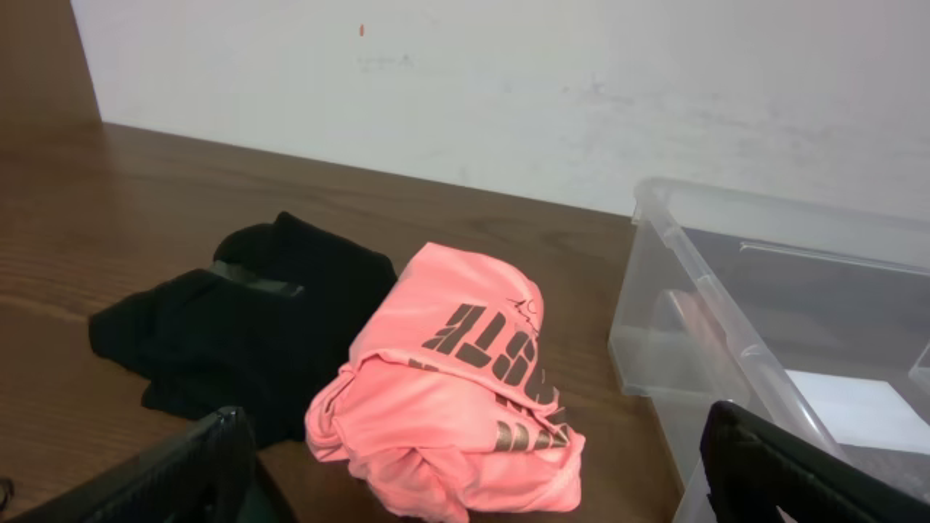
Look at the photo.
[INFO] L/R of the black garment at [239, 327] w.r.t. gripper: left
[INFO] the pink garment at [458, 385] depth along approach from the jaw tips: 5.2 in
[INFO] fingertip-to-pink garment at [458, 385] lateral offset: left 0.2 in
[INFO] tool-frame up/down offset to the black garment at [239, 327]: down 3.1 in
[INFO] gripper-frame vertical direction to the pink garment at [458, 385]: down
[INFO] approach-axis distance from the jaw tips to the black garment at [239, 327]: 6.1 in
